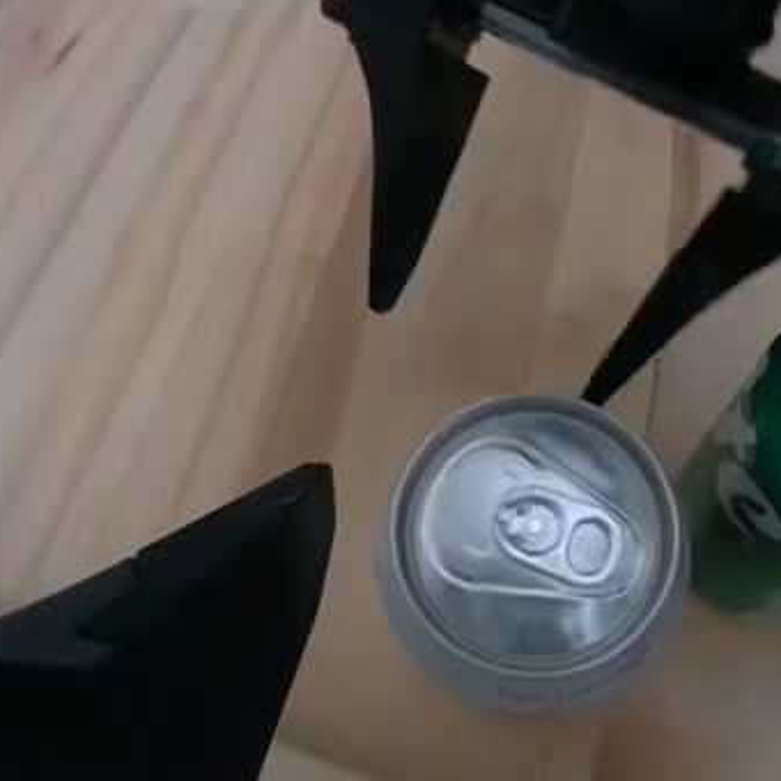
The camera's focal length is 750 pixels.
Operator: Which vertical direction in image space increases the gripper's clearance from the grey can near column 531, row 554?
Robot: up
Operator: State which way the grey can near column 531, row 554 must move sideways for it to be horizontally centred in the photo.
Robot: left
